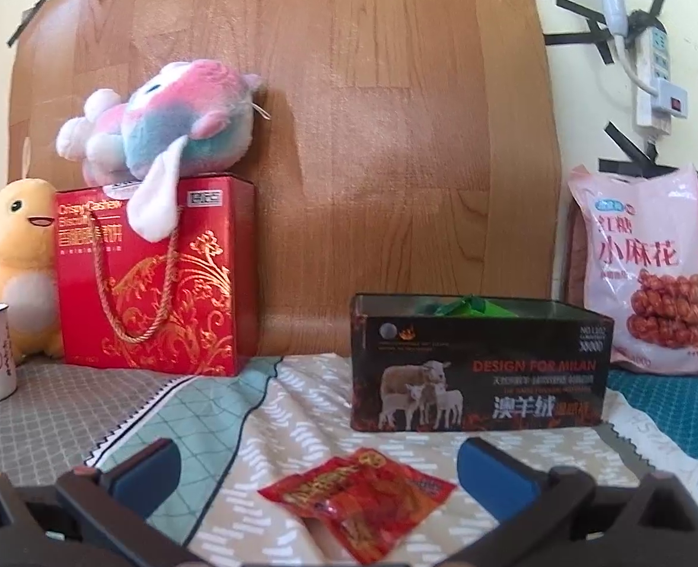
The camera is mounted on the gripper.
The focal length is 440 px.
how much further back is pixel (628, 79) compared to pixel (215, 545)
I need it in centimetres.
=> About 30.1 cm.
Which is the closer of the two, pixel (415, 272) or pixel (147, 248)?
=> Closer: pixel (147, 248)
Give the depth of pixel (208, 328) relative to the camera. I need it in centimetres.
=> The camera is 41.7 cm from pixel (208, 328).
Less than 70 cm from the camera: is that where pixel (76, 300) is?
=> yep
